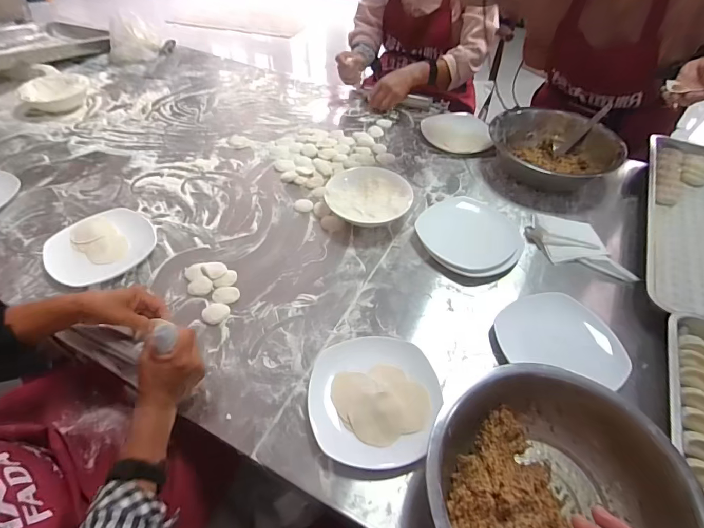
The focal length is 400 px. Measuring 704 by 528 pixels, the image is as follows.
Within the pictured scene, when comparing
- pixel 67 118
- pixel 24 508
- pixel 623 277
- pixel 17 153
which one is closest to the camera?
pixel 24 508

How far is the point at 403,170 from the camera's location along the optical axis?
925mm

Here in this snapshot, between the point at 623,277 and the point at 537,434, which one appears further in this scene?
the point at 623,277

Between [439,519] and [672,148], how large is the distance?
1.061 meters

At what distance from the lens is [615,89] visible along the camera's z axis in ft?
3.134

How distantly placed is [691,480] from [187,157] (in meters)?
1.047

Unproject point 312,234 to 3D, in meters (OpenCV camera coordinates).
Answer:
(-0.079, -0.058, 0.782)

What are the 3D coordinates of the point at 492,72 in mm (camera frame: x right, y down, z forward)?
(511, -700, 1438)

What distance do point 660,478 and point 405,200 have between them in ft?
1.834

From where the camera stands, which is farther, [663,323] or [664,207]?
[664,207]

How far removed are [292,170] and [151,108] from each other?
520mm

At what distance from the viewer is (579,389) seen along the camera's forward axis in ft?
1.622

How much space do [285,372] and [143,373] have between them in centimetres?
18.8

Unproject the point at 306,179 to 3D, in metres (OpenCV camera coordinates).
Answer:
(-0.104, -0.191, 0.893)

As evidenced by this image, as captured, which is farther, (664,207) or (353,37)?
(353,37)

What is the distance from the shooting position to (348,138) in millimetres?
1002

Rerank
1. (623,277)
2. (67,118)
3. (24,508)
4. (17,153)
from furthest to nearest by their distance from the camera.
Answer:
(67,118) → (17,153) → (623,277) → (24,508)

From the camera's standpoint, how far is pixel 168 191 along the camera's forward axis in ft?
2.847

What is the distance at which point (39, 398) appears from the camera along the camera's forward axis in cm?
60.9

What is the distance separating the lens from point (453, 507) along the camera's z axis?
0.433 m

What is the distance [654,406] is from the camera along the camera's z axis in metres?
0.531

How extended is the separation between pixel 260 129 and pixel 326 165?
0.823ft

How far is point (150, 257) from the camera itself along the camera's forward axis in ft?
2.413
